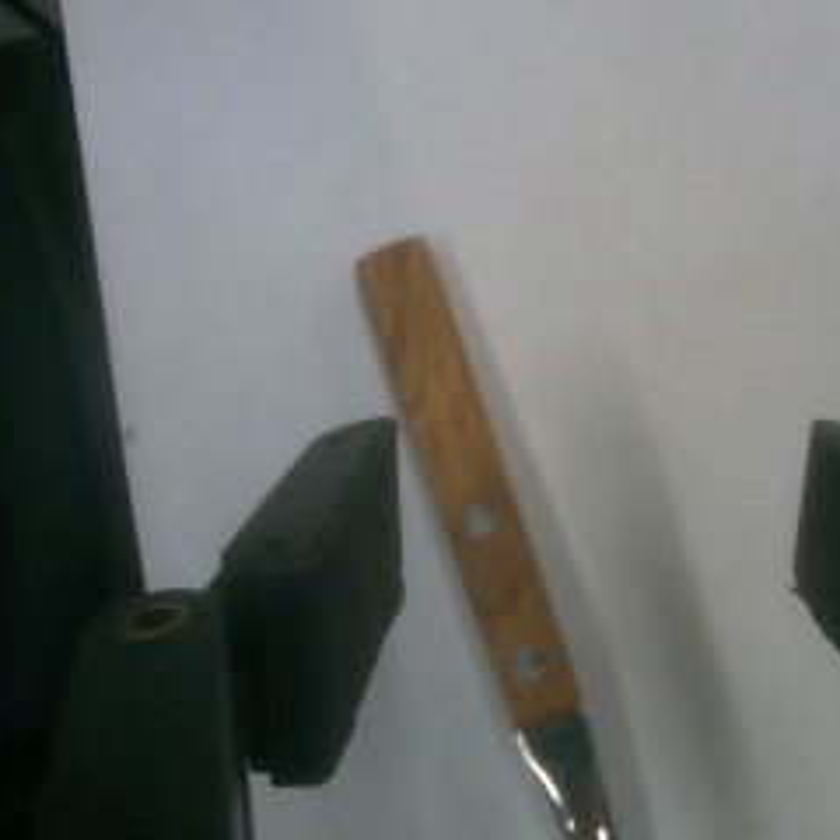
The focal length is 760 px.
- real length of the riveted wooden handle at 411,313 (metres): 0.097
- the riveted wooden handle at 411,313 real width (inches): 0.5
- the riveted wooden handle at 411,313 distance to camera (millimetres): 154
